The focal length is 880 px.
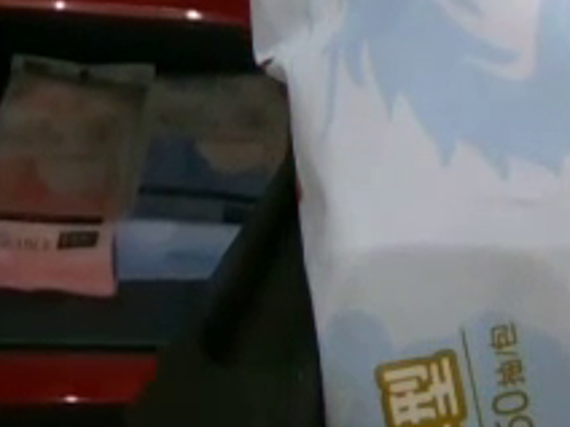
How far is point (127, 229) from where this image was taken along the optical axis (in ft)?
2.359

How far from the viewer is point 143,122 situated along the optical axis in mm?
774

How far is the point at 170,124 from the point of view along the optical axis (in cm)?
77.3

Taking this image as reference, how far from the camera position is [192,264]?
71.9cm

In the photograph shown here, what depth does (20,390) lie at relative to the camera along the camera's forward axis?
0.732 m

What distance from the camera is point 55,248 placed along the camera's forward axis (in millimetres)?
721

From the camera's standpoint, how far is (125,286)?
2.384 ft

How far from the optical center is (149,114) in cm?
77.9

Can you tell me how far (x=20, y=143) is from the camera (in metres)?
0.770
